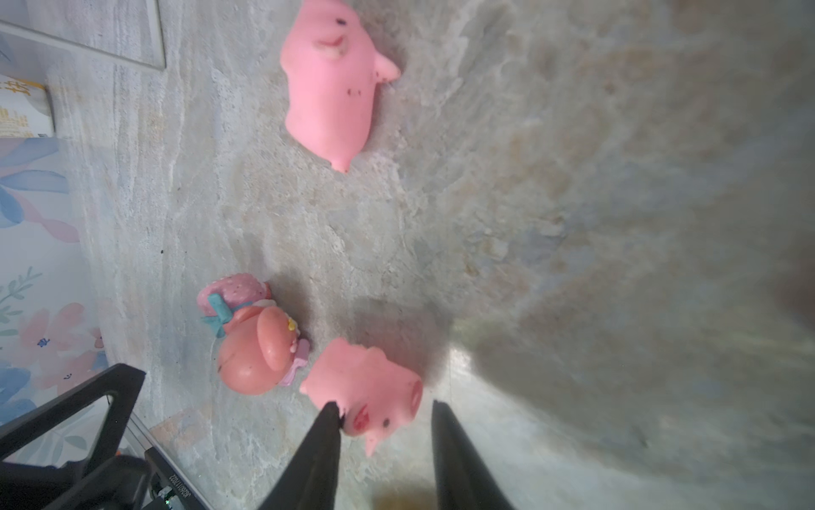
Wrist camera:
| the toppled pig at pixel [365, 388] z-depth | 10 cm |
| planar TCP move to the toppled pig at pixel [365, 388] | left: 1 cm, up: 0 cm |
